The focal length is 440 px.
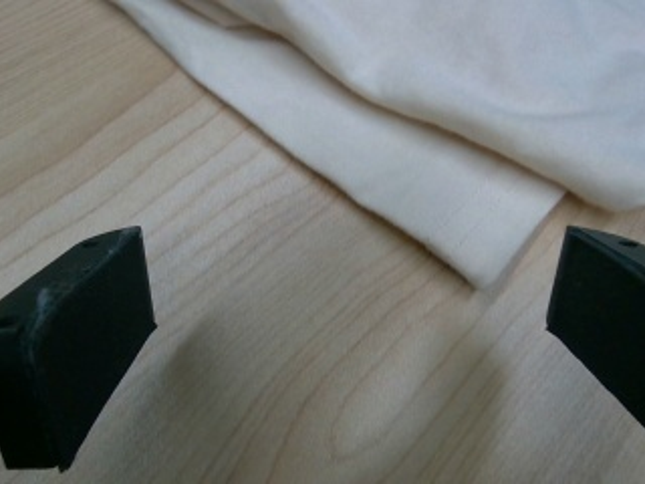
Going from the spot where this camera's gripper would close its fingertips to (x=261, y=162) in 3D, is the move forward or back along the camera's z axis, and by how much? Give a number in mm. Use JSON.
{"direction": "forward", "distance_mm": 18}

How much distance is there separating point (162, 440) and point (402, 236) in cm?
7.9

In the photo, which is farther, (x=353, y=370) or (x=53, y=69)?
(x=53, y=69)

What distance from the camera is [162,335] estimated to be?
0.11m

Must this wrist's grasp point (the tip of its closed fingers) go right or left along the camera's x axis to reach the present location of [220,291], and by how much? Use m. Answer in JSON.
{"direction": "left", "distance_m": 0.035}

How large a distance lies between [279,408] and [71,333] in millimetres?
54

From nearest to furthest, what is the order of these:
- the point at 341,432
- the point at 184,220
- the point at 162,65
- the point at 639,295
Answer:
1. the point at 639,295
2. the point at 341,432
3. the point at 184,220
4. the point at 162,65

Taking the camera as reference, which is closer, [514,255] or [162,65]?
[514,255]

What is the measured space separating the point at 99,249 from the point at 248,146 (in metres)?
0.07

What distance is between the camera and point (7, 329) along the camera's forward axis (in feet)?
0.18

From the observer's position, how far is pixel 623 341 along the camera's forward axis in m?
0.07

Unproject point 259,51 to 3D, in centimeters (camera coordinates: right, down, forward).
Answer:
(-2.2, -6.5, 14.9)

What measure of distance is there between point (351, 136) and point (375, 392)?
0.07 meters

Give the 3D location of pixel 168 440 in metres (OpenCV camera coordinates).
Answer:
(-0.035, 0.045, 0.098)

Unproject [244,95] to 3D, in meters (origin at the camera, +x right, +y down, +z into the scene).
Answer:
(-0.025, -0.047, 0.140)

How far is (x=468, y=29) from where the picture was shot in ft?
0.51

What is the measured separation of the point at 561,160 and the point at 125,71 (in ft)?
0.46

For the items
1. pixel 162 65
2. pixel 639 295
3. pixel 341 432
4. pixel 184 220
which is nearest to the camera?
pixel 639 295

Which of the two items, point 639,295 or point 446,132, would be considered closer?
point 639,295

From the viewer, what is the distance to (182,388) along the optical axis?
103mm

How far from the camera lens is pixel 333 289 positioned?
0.12m

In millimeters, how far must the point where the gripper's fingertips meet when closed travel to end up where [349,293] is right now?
8

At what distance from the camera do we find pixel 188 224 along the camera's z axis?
0.397 feet

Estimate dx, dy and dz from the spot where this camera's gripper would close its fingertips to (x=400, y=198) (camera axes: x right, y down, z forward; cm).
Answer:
(1.4, -1.9, 1.4)

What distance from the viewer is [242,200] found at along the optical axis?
0.411ft

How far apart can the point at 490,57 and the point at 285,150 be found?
81 millimetres

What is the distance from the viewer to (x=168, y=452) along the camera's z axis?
3.83 inches
